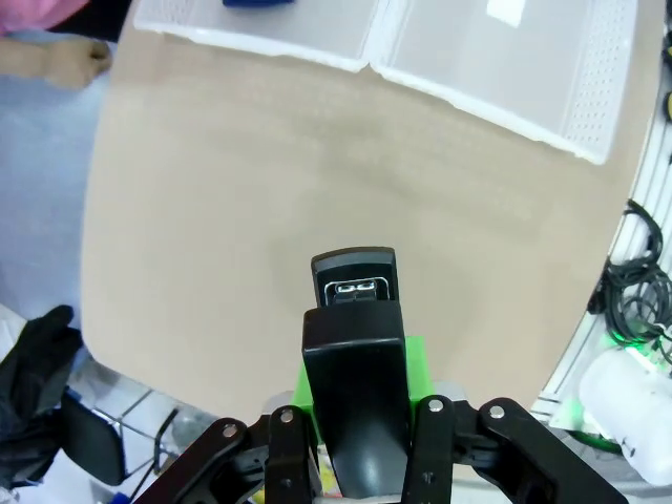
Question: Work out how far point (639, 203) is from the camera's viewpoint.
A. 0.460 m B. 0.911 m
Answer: A

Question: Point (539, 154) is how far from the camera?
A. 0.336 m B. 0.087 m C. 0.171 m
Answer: A

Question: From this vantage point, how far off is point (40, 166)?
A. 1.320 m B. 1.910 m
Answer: A

